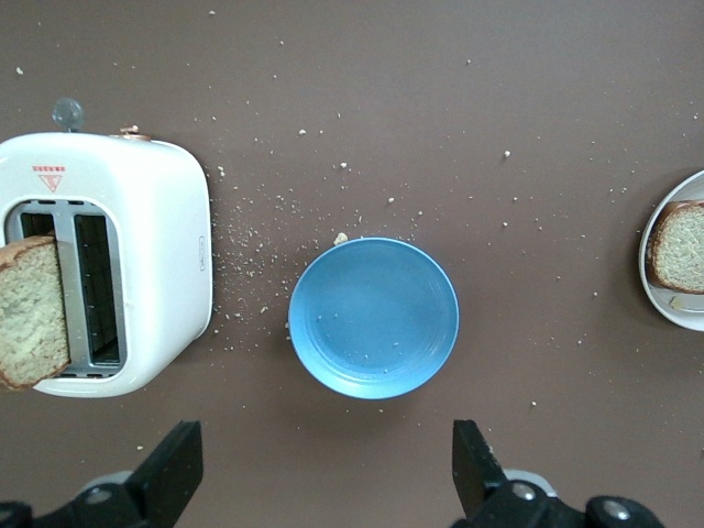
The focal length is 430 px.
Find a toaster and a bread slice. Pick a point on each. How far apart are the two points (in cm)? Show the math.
Toaster: at (123, 200), depth ≈ 32.8 cm
Bread slice: at (33, 319), depth ≈ 32.3 cm
Gap across the image ≈ 11.3 cm
Depth gap = 32.8 - 32.3 = 0.5 cm
Distance = √(gap across the image² + depth gap²) = √(11.3² + 0.5²) = 11.3 cm
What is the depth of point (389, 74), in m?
0.460
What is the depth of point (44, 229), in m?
0.346
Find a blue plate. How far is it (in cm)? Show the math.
Location: (375, 312)
Edges: (289, 318), (458, 318)
Size in pixels = 458 - 289 = 169 px
Real size ≈ 19.6 cm
Distance from the camera = focal length · real size / size in pixels = 430 · 19.6 / 169 = 49.9 cm
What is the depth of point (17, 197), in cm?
32.4
